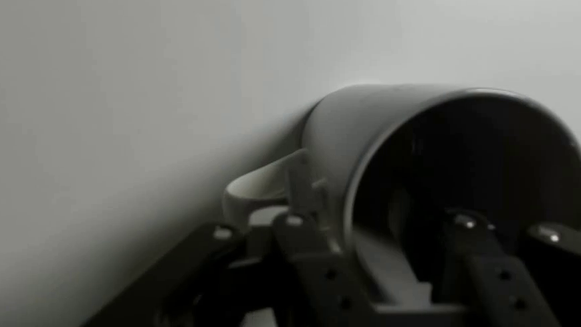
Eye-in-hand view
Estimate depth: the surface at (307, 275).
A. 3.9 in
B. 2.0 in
A.
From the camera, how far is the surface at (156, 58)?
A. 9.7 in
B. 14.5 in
A.
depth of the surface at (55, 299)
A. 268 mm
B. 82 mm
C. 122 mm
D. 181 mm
A.
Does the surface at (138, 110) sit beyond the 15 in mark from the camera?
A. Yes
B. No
B.
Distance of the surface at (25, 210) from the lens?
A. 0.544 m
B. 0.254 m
B.
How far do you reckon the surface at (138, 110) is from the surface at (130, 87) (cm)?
1.2 cm
